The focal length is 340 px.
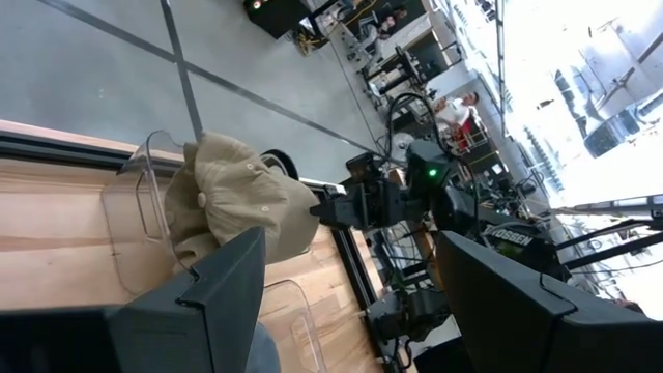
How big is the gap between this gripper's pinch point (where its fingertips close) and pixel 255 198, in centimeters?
31.6

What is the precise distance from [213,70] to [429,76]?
11.829 feet

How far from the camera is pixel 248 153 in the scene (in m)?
0.408

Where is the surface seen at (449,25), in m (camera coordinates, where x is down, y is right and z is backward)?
(-2.435, 1.714, -4.952)

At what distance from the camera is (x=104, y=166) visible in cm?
40.2

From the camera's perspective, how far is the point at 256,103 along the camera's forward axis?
269.8 centimetres

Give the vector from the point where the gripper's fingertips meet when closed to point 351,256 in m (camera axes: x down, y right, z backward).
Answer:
(0.149, 0.035, -0.732)

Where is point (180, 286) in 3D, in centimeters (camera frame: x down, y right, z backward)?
(1.9, -3.0, -6.6)

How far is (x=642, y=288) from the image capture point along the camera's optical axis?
10.800 ft

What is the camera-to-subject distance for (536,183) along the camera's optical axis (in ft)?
15.417

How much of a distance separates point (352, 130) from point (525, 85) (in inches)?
101.49

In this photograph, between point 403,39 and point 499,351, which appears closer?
point 499,351

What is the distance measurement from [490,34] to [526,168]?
6.509 feet

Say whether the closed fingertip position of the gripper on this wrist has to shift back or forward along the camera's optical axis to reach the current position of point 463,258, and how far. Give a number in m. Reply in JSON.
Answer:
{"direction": "back", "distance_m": 0.019}

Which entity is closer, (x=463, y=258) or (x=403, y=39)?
(x=463, y=258)

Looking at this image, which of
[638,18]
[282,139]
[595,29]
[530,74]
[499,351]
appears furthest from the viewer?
[530,74]

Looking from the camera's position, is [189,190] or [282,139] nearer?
[189,190]

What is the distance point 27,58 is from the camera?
1284 mm

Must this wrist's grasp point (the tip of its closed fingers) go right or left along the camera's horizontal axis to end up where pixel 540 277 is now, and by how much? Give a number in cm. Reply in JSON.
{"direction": "right", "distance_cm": 3.7}

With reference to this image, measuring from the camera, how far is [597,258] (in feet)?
5.011

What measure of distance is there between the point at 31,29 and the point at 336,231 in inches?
60.45

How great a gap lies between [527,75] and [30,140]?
218.19 inches

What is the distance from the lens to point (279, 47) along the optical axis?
370.4 cm

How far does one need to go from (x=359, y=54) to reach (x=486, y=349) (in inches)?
221.10

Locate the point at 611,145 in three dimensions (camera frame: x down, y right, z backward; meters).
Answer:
(-0.535, 3.410, -4.068)

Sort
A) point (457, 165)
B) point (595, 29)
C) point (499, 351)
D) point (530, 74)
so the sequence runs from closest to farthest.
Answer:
point (499, 351) < point (457, 165) < point (595, 29) < point (530, 74)

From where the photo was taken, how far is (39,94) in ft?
4.135
